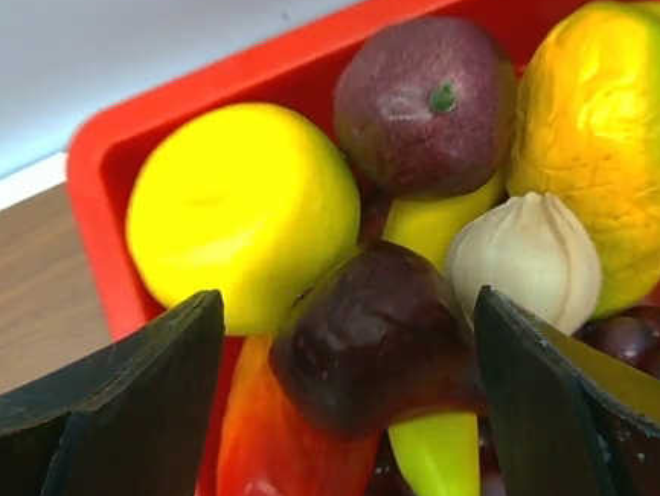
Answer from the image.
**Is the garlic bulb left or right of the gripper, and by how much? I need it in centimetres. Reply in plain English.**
It's 4.8 centimetres to the right.

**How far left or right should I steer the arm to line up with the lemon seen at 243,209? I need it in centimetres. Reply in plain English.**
My estimate is 3.0 centimetres to the left.

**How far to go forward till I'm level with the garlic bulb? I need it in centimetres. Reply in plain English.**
That'd be 1.6 centimetres.

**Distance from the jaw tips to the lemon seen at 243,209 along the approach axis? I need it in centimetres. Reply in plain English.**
Close to 3.3 centimetres.

